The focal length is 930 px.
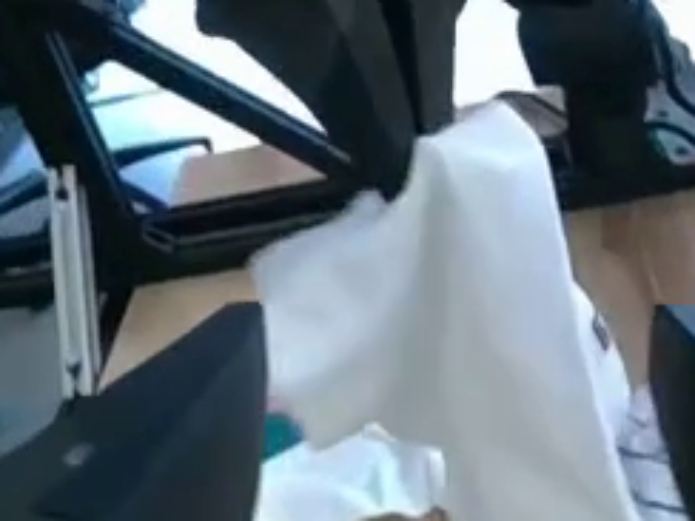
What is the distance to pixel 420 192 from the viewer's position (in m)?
0.18

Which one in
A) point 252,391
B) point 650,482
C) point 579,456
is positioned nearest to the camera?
point 252,391

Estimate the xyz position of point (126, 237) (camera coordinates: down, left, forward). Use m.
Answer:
(-0.018, 0.158, 0.677)

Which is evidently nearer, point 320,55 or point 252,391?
point 252,391

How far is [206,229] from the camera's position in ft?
2.38

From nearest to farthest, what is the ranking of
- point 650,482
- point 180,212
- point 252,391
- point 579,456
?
point 252,391, point 579,456, point 650,482, point 180,212

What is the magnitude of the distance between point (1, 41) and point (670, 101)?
0.45 m

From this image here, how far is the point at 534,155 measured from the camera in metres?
0.18

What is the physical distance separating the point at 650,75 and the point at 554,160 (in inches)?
3.74

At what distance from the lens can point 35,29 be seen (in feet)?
1.88

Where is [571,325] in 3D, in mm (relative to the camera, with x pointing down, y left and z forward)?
(12, -43, 178)

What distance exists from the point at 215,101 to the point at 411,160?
440mm

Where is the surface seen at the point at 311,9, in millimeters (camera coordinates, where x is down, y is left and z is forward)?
(-55, 8, 198)

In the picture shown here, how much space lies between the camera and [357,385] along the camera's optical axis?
197 millimetres

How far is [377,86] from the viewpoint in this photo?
0.19 meters

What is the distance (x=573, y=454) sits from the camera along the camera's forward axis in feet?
0.59

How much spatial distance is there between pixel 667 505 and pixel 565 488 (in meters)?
0.27

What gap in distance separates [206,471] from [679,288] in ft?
1.69

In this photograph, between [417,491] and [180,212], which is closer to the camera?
[417,491]

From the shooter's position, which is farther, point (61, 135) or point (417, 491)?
point (61, 135)

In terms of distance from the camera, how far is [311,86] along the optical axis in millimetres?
207

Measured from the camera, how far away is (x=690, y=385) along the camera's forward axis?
0.311ft

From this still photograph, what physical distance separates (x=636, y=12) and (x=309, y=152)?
232 mm
